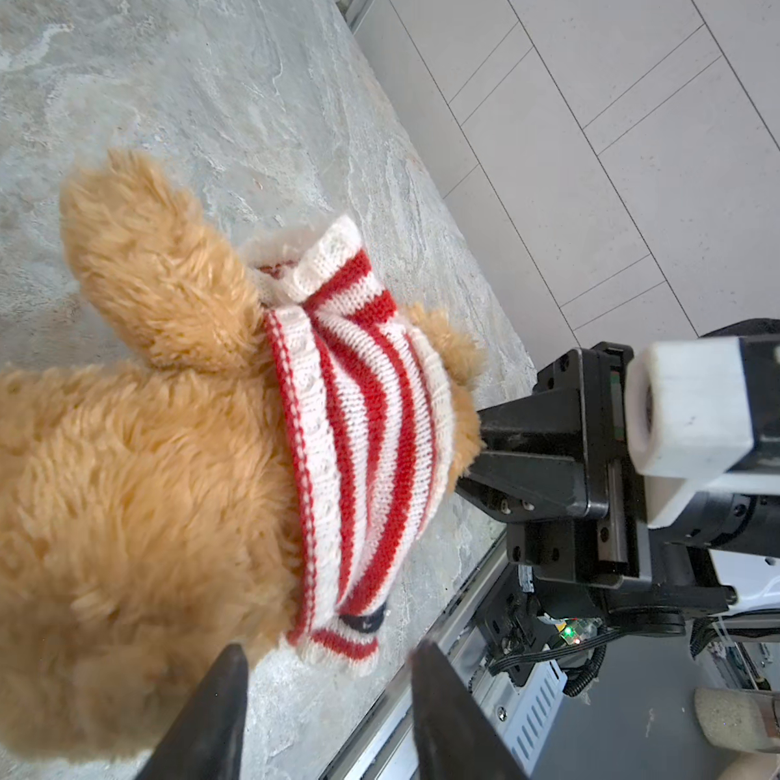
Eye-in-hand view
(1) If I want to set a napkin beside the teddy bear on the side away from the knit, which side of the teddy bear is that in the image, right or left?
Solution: left
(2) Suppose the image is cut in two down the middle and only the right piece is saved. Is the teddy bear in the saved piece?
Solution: no
